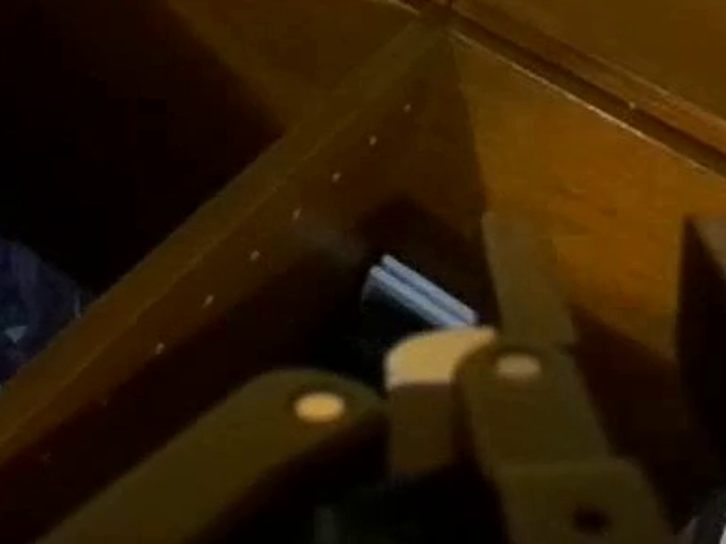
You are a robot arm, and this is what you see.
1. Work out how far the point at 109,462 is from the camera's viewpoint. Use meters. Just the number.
0.531
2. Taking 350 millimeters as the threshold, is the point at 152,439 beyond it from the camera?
yes
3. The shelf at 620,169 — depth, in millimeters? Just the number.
641
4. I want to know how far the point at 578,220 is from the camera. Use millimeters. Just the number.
674
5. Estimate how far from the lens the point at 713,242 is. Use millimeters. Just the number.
161
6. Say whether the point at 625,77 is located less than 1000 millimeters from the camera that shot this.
yes
